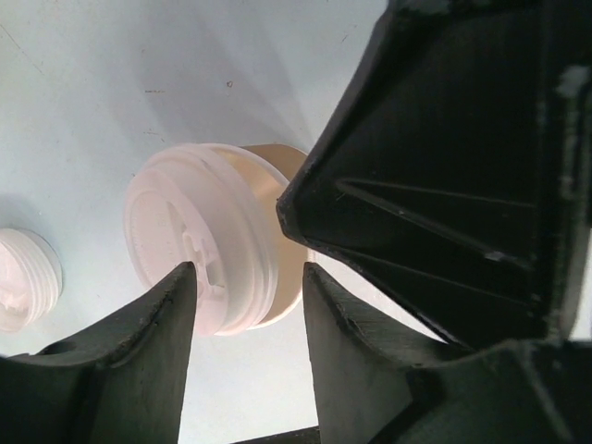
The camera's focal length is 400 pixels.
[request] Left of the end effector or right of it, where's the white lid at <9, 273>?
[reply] Left, no doubt.
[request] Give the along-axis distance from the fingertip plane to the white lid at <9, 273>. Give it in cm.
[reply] The white lid at <9, 273> is 11.0cm ahead.
